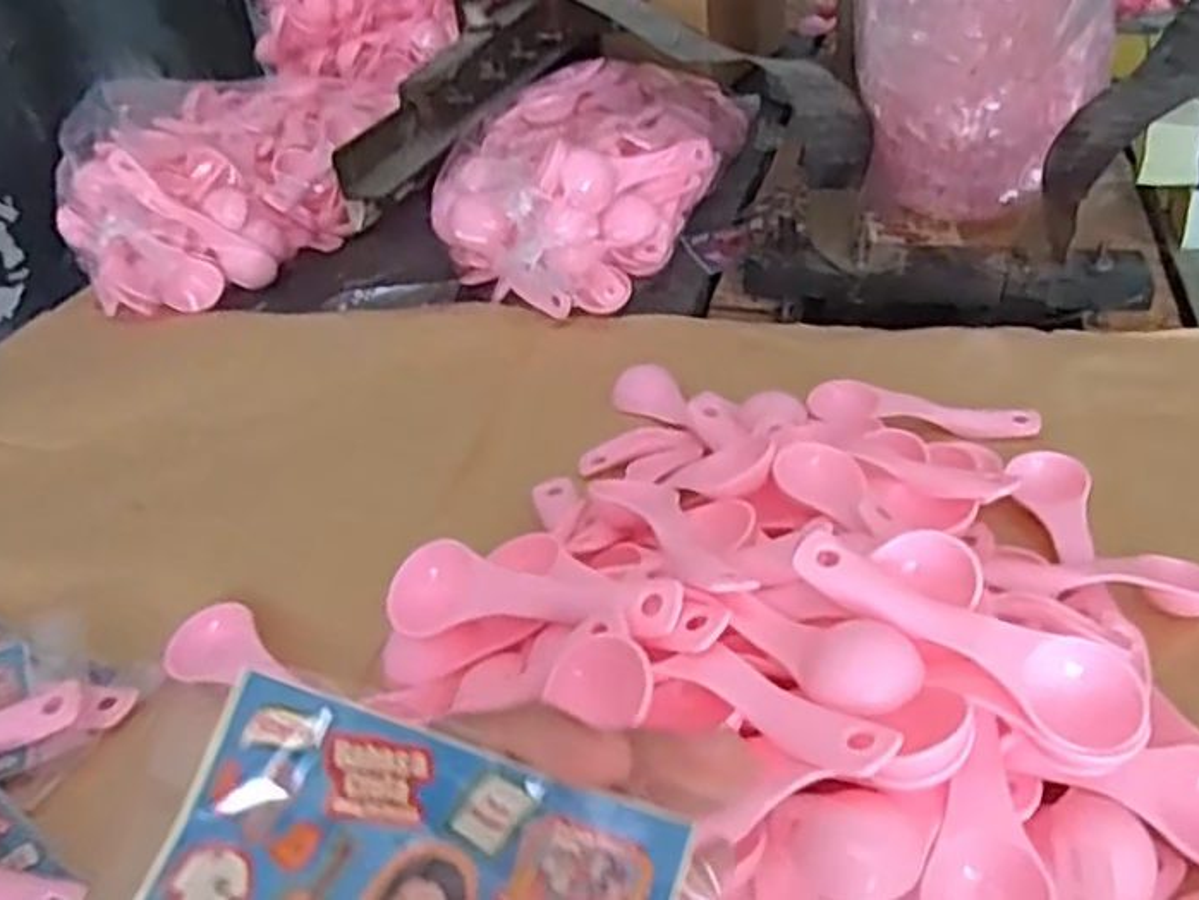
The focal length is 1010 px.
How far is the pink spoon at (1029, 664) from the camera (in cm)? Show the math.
Opposite edges: (796, 571), (1145, 716)
Real span parallel to the image plane ≈ 11.6 cm
Span in the image = √((1145 - 796)² + (716 - 571)²) = 378 px
Distance from the camera = focal length × real span / span in the image = 1010 × 11.6 / 378 = 31.0 cm
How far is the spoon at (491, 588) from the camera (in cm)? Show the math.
Opposite edges: (385, 594), (682, 590)
Real span parallel to the image plane ≈ 10.2 cm
Span in the image = √((682 - 385)² + (594 - 590)²) = 297 px
Distance from the camera = focal length × real span / span in the image = 1010 × 10.2 / 297 = 34.7 cm
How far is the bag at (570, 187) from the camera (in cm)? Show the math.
Opposite edges: (648, 62), (498, 301)
Real span parallel to the image plane ≈ 19.7 cm
Span in the image = √((648 - 498)² + (301 - 62)²) = 282 px
Distance from the camera = focal length × real span / span in the image = 1010 × 19.7 / 282 = 70.6 cm
